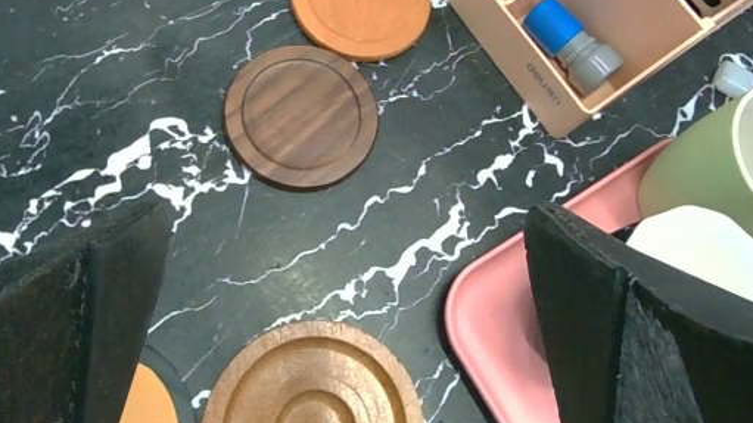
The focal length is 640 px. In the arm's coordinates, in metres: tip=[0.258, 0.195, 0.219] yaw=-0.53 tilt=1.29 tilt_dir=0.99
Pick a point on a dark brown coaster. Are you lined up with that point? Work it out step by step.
Dark brown coaster: at (299, 106)
Spot straight below the gripper: (289, 323)
Offset right in the image ≈ 0.001 m
Offset up in the image ≈ 0.122 m
Image right, in the arm's axes = (cos(yaw), sin(yaw)) = (cos(-0.53), sin(-0.53)) = (0.863, -0.506)
Image up, in the arm's axes = (-sin(yaw), cos(yaw)) = (0.506, 0.863)
Move = offset right * image right + offset up * image up = 0.001 * (0.863, -0.506) + 0.122 * (0.506, 0.863) = (0.063, 0.105) m
Goal = tip + move = (0.258, 0.195) + (0.063, 0.105) = (0.321, 0.300) m
Distance to move = sqrt(0.063^2 + 0.105^2) = 0.122 m
Lined up (within 0.02 m)? 0.122 >= 0.02, so no
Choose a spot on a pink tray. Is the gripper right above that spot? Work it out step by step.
Pink tray: at (491, 313)
Spot straight below the gripper: (289, 323)
Offset right in the image ≈ 0.112 m
Offset up in the image ≈ 0.007 m
Image right, in the arm's axes = (cos(yaw), sin(yaw)) = (cos(-0.53), sin(-0.53)) = (0.863, -0.506)
Image up, in the arm's axes = (-sin(yaw), cos(yaw)) = (0.506, 0.863)
Move = offset right * image right + offset up * image up = 0.112 * (0.863, -0.506) + 0.007 * (0.506, 0.863) = (0.100, -0.051) m
Goal = tip + move = (0.258, 0.195) + (0.100, -0.051) = (0.358, 0.144) m
Distance to move = sqrt(0.100^2 + (-0.051)^2) = 0.112 m
Lined up (within 0.02 m)? 0.112 >= 0.02, so no
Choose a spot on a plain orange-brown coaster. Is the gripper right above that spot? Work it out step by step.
Plain orange-brown coaster: at (360, 0)
Spot straight below the gripper: (289, 323)
Offset right in the image ≈ 0.037 m
Offset up in the image ≈ 0.199 m
Image right, in the arm's axes = (cos(yaw), sin(yaw)) = (cos(-0.53), sin(-0.53)) = (0.863, -0.506)
Image up, in the arm's axes = (-sin(yaw), cos(yaw)) = (0.506, 0.863)
Move = offset right * image right + offset up * image up = 0.037 * (0.863, -0.506) + 0.199 * (0.506, 0.863) = (0.133, 0.153) m
Goal = tip + move = (0.258, 0.195) + (0.133, 0.153) = (0.391, 0.348) m
Distance to move = sqrt(0.133^2 + 0.153^2) = 0.203 m
Lined up (within 0.02 m)? 0.203 >= 0.02, so no
